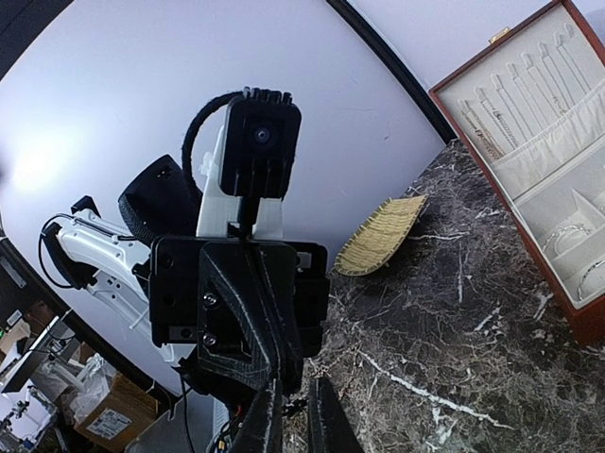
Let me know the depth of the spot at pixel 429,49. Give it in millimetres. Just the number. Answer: 607
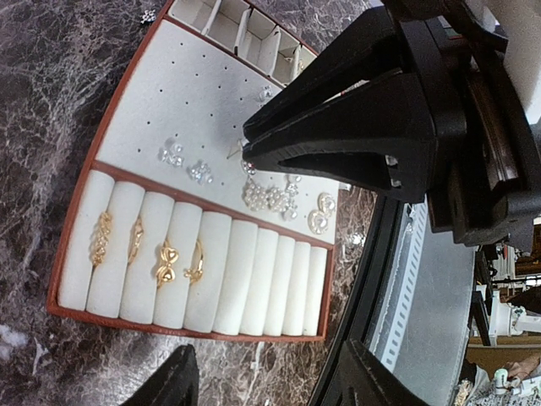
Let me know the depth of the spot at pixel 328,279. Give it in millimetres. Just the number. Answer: 181
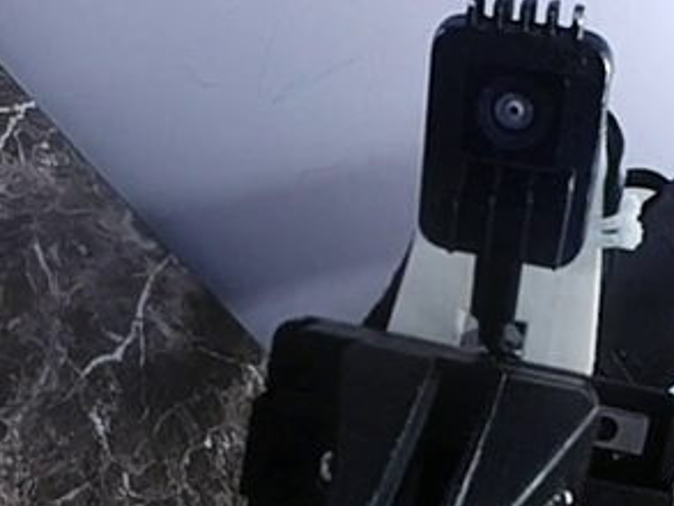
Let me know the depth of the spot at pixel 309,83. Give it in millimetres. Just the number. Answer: 666
